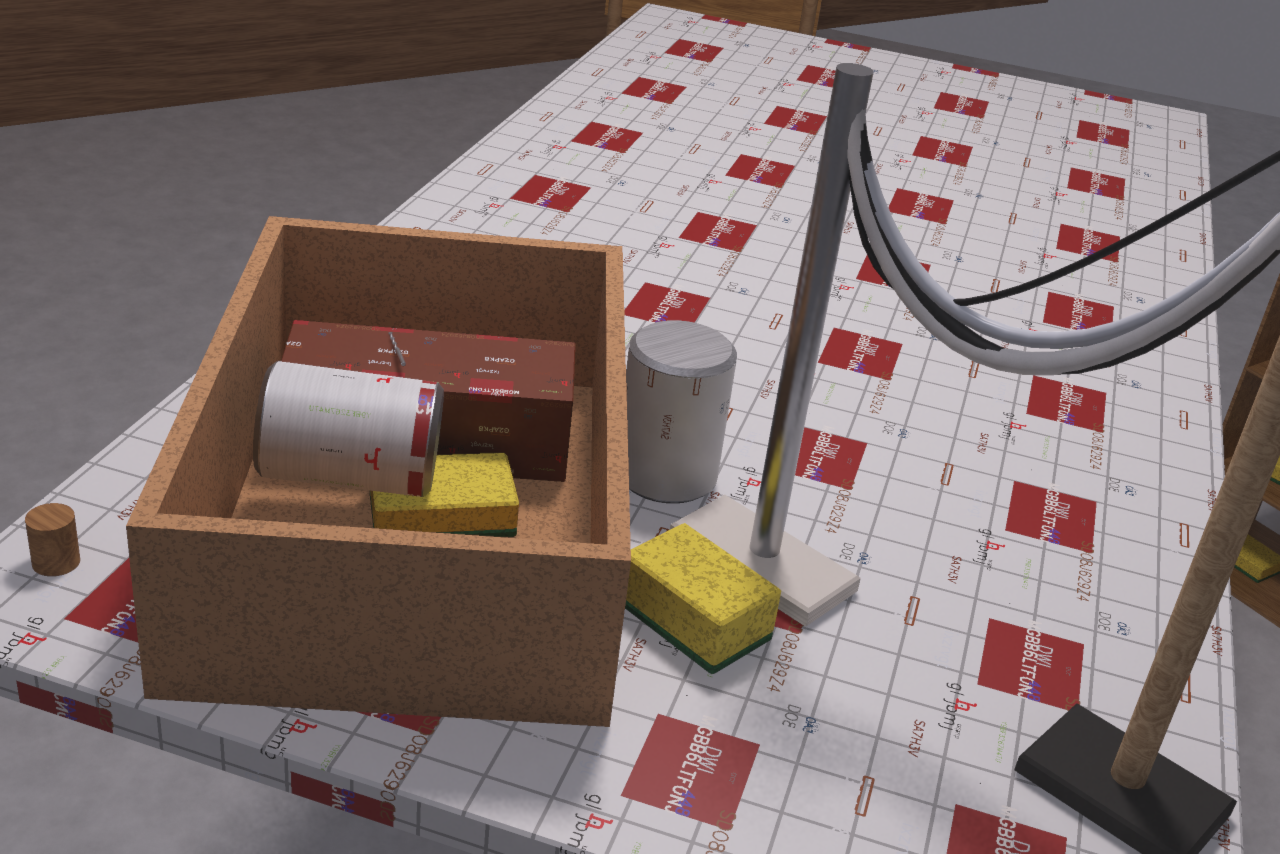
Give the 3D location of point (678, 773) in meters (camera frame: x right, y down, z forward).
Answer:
(0.021, 0.191, 0.802)

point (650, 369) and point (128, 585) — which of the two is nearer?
point (128, 585)

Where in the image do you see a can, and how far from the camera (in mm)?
[677,409], 972 mm

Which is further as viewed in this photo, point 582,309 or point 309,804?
point 309,804

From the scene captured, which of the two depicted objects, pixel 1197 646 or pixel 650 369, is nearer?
pixel 1197 646

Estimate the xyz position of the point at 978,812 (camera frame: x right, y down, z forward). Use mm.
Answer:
(187, 213, 801)

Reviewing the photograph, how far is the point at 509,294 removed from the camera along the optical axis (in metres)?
1.089

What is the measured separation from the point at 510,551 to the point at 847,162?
28.3 cm

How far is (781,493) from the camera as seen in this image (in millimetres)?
924

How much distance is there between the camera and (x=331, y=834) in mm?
1932

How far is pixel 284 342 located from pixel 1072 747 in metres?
0.631

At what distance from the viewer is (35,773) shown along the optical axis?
1.967 meters

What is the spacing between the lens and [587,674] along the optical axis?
0.805 m

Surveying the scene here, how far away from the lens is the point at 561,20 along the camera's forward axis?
4.580m

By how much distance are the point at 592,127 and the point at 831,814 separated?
3.264 feet

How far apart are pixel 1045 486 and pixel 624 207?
540mm

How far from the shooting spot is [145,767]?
1.996m

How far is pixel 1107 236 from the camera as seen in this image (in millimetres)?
1501
